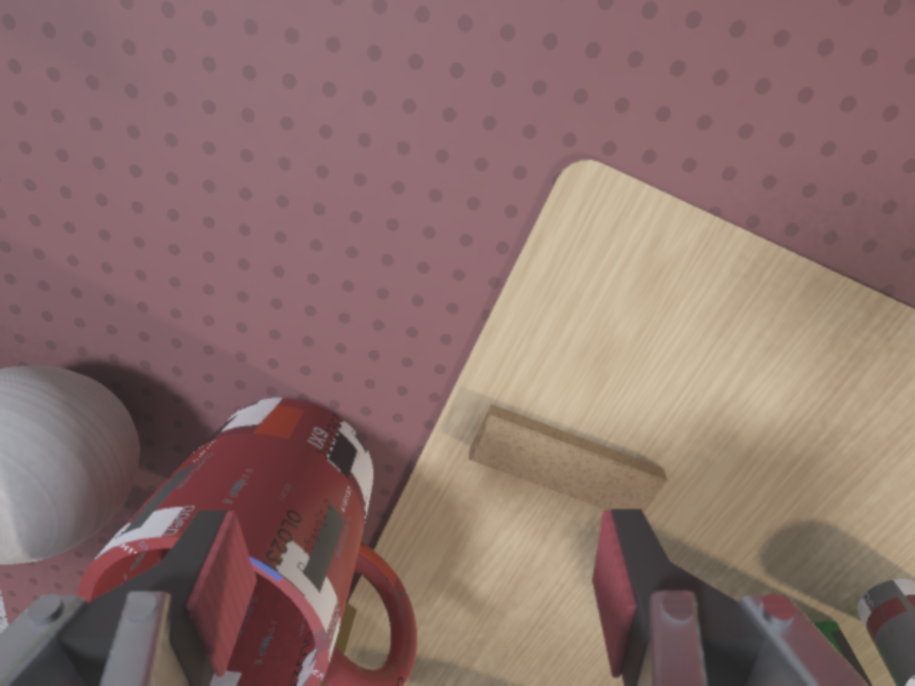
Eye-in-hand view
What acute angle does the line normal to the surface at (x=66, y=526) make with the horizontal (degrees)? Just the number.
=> 39
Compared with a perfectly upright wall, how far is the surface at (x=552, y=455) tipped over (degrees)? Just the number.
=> 90
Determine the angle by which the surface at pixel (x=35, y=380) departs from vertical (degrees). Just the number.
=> 4
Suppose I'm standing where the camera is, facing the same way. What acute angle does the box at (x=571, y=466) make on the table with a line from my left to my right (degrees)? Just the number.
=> 21
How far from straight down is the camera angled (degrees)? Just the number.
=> 26
